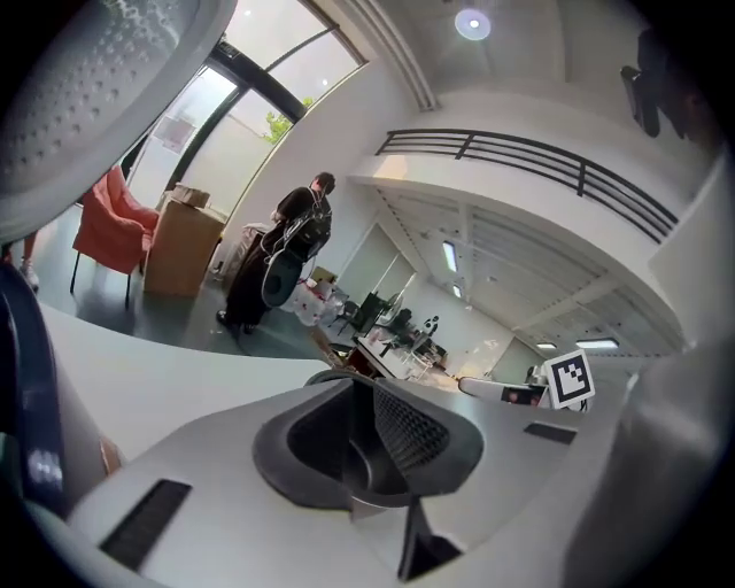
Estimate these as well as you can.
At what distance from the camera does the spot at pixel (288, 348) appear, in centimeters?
about 173.3 cm
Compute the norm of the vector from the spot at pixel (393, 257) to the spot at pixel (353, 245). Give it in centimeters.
about 161.2 cm
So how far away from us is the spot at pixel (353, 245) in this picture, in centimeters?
about 357.6 cm
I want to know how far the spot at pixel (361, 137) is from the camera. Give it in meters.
about 2.374 m
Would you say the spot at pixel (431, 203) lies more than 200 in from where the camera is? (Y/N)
N
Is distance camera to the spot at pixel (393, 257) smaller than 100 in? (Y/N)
N
